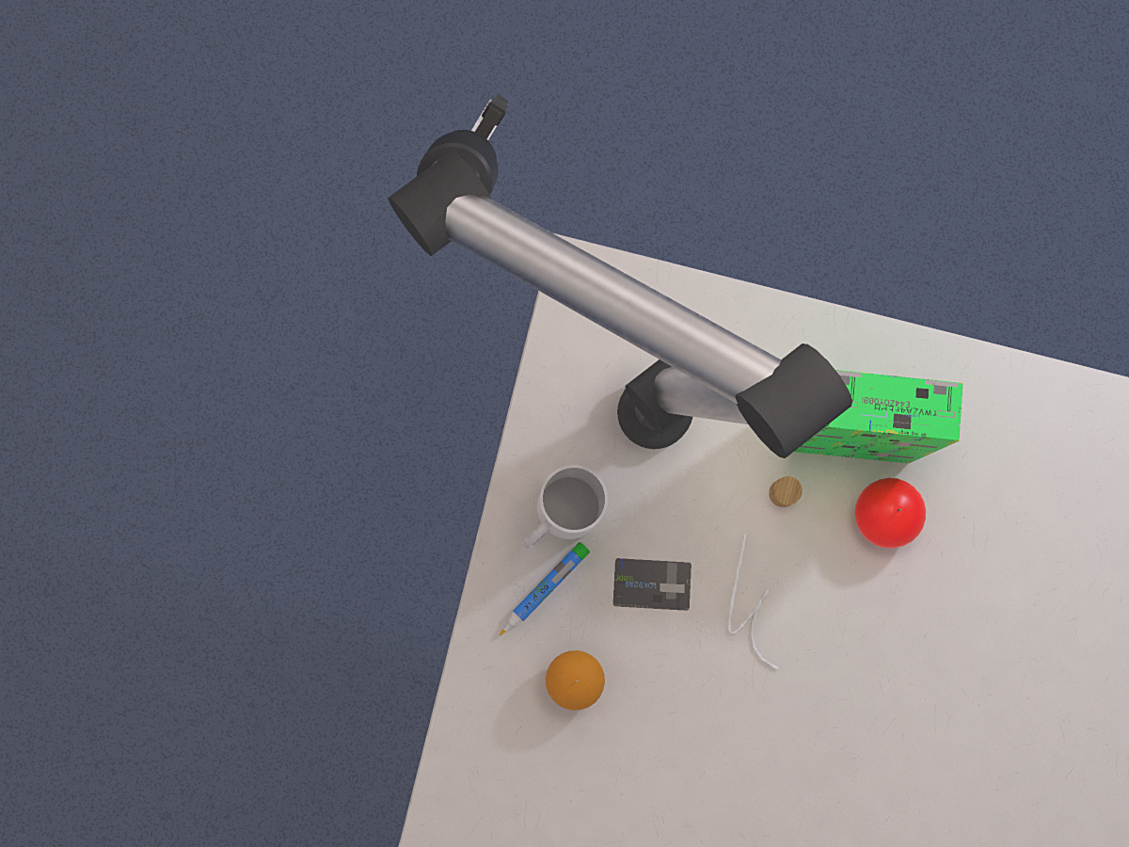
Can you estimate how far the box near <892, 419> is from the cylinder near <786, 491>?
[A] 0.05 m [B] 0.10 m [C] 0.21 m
C
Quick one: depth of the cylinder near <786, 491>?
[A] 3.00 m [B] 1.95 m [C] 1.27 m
B
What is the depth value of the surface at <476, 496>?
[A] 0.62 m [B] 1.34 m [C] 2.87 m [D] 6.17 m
C
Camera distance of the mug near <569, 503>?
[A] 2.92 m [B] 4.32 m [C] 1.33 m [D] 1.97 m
D
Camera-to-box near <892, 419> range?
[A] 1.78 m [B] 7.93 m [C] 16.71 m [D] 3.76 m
A
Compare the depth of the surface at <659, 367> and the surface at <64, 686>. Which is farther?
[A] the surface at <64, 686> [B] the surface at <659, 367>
A
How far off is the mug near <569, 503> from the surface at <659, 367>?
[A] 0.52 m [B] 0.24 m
B
